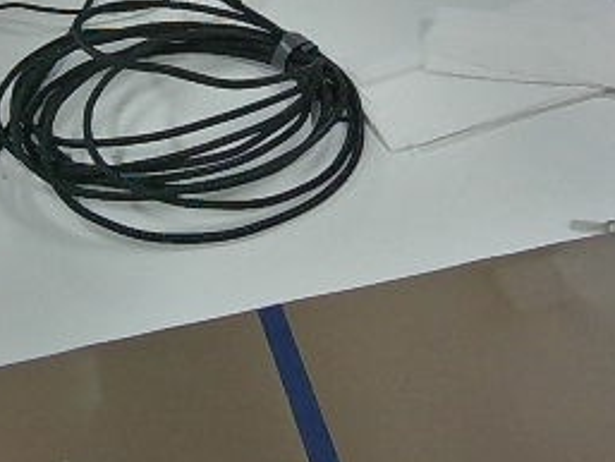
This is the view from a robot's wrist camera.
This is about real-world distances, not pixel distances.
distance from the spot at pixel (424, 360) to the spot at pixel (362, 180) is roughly 8.5 inches
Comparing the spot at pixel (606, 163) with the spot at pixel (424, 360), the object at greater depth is the spot at pixel (606, 163).
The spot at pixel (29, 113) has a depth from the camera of 26.9 inches.
